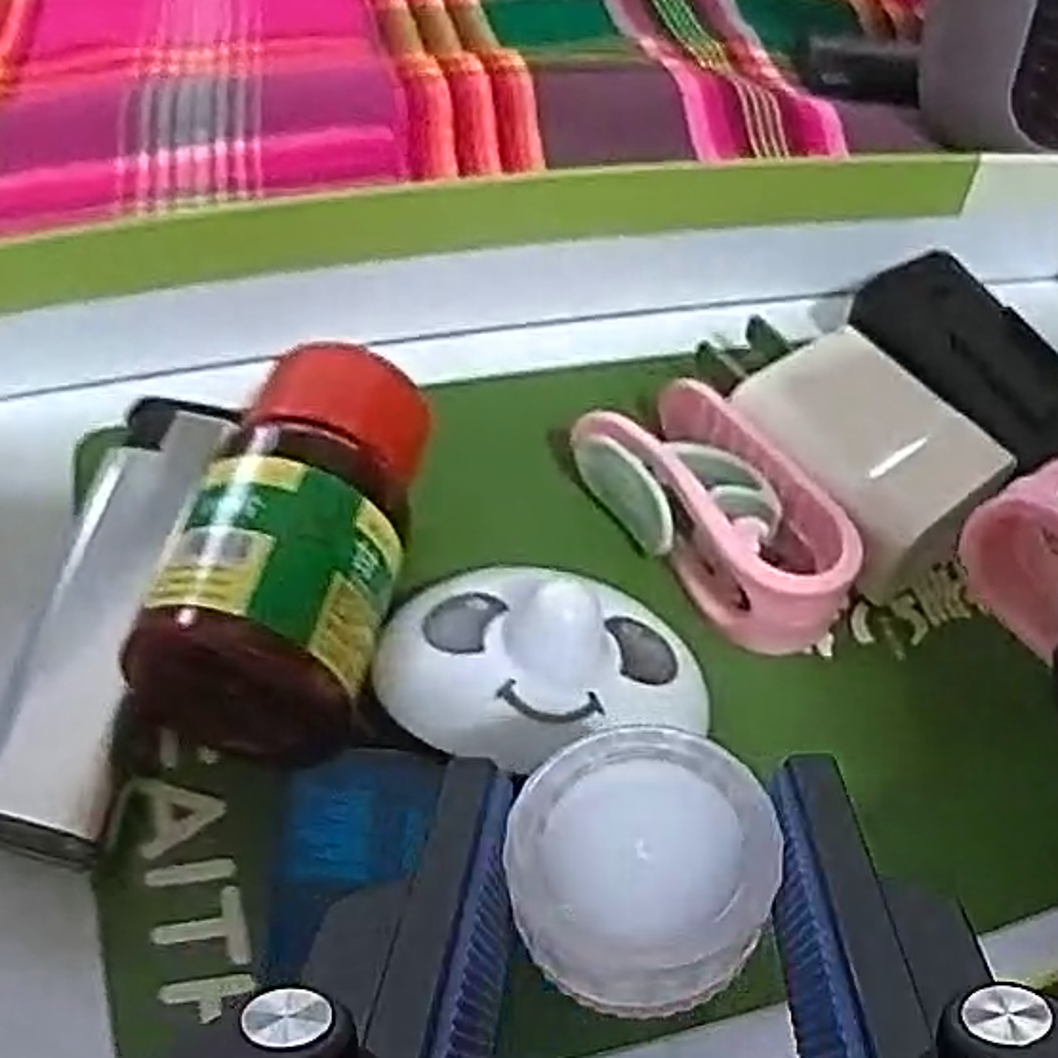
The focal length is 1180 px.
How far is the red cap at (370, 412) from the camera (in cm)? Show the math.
Real size ≈ 2.5 cm
Endpoints: (272, 370), (428, 438)
Size in the image = √((428 - 272)² + (438 - 370)²) = 170 px
Distance from the camera = focal length · real size / size in the image = 1180 · 2.5 / 170 = 17.4 cm
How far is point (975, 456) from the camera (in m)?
0.186
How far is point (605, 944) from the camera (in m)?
0.106
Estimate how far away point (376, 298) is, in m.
0.201
